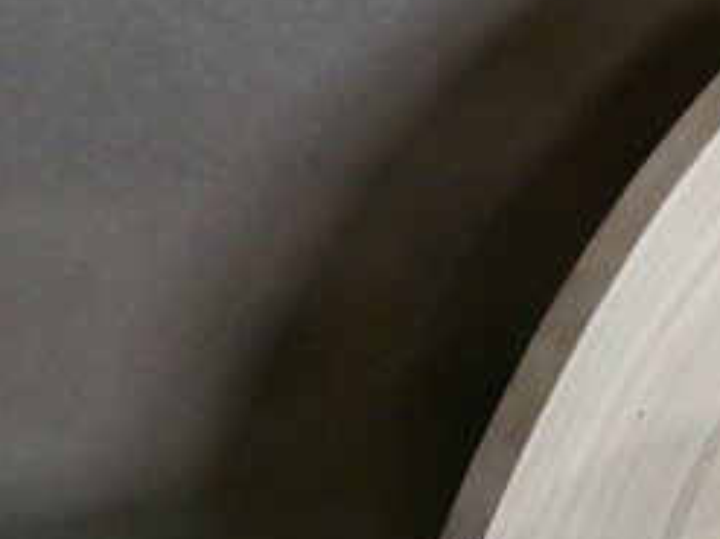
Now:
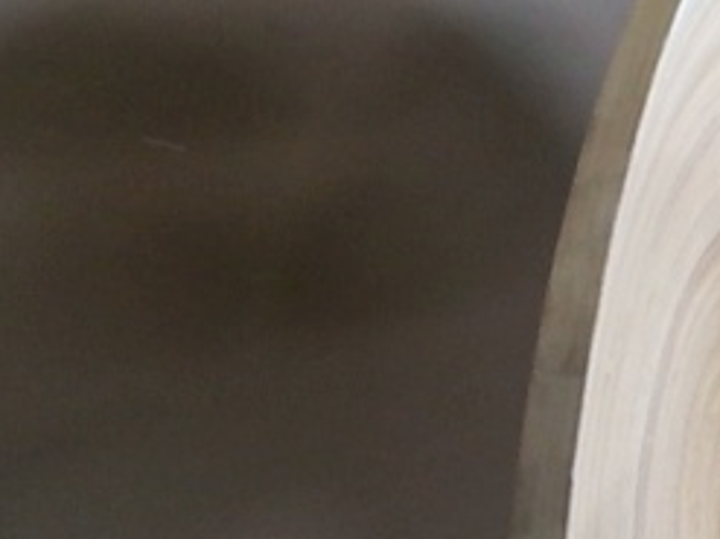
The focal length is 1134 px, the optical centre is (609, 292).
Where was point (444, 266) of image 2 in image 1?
[644, 96]
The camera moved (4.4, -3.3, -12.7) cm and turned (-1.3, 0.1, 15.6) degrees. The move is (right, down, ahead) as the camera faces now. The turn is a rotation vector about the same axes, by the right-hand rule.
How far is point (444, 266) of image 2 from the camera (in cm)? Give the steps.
In image 1: (644, 96)
Lens distortion: small
Corrected for the turn = (644, 96) rotated by (1.3, -0.1, -15.6) degrees = (584, 68)
Disparity in y = 68 - 266 = -198 px
Pixels from centre = 68 - 292 = -224 px
Depth = (focal length × move down - pixels from centre × move ahead) / disparity = (1134 × (-3.3) - (-224) × (-12.7)) / (-198) = (-3742.2 - 2844.8) / (-198) = -6587 / (-198) = 33.3 cm
